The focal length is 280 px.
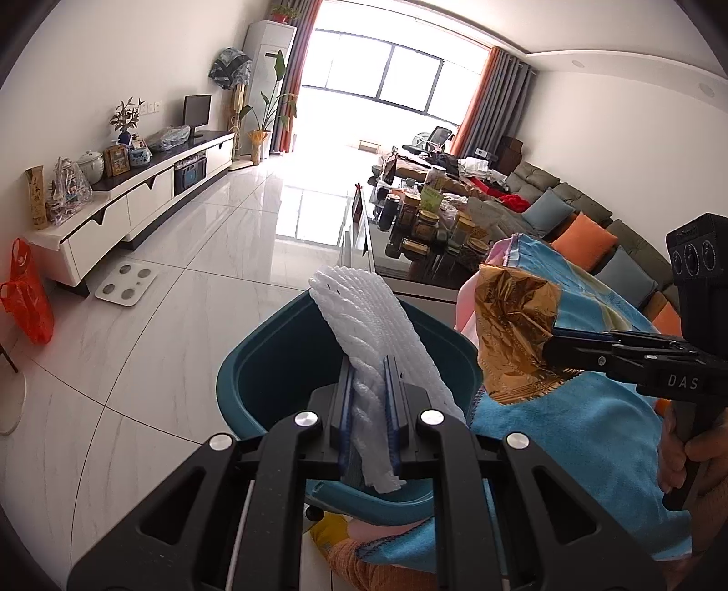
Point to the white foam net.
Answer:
[364,313]

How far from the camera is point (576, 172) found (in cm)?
202.0

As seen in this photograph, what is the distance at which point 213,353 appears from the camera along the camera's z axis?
91.8 cm

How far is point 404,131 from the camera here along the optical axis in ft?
14.106

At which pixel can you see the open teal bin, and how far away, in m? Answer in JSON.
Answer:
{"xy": [272, 363], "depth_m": 0.245}

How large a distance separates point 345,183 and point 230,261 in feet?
6.020

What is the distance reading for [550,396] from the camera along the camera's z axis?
17.0cm

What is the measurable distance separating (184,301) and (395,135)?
4499mm

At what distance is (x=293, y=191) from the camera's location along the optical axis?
92.09 inches

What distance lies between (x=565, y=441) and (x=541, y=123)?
3.821 m

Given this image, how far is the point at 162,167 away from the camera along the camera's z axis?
4.049 ft

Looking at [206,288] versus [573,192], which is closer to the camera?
[206,288]

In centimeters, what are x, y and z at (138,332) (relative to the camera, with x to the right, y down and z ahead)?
(-93.5, 16.2, 85.0)

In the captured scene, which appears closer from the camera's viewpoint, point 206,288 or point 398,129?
point 206,288

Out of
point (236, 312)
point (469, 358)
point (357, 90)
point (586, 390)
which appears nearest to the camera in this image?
point (586, 390)

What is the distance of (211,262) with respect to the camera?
51.56 inches

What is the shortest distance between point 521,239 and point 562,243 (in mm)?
1749

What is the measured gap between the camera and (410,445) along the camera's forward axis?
70mm

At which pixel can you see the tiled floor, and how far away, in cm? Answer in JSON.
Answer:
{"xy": [159, 328], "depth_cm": 90.6}

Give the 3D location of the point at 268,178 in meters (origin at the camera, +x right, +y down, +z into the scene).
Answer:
(-0.969, -1.110, 2.453)
